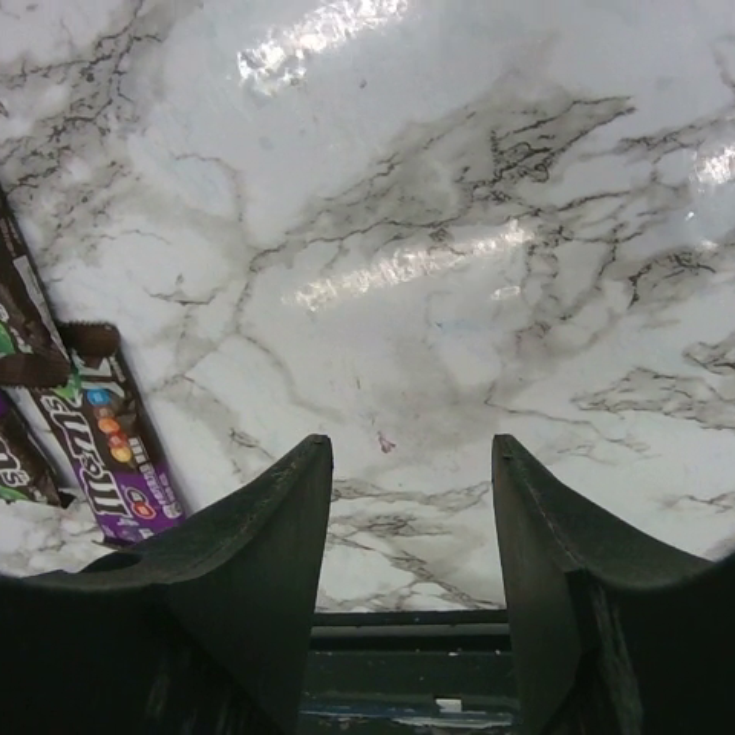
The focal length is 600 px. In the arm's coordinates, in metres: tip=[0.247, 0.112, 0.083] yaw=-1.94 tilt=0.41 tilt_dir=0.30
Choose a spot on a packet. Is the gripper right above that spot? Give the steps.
Packet: at (95, 414)
Spot straight below the gripper: (469, 322)
Gap right in the image ≈ -0.164 m
Gap up in the image ≈ -0.057 m
Image right, in the arm's axes = (cos(yaw), sin(yaw)) = (cos(-1.94), sin(-1.94)) = (-0.361, -0.933)
Image up, in the arm's axes = (-sin(yaw), cos(yaw)) = (0.933, -0.361)
Move = gap right × image right + gap up × image up = -0.164 × (-0.361, -0.933) + (-0.057) × (0.933, -0.361) = (0.006, 0.174) m
Goal = tip + move = (0.247, 0.112) + (0.006, 0.174) = (0.253, 0.286) m
Length of the move = √(0.006² + 0.174²) = 0.174 m
Lined up (within 0.02 m)? 0.174 ≥ 0.02, so no
